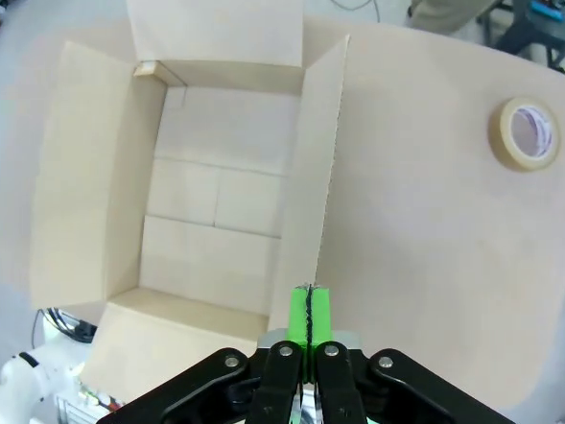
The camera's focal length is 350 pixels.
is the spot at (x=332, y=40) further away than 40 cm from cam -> Yes.
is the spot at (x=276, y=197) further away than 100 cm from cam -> No.
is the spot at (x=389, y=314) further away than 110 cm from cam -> No.
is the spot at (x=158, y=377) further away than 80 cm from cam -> No.
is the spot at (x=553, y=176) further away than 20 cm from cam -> Yes.
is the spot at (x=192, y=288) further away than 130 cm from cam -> No.
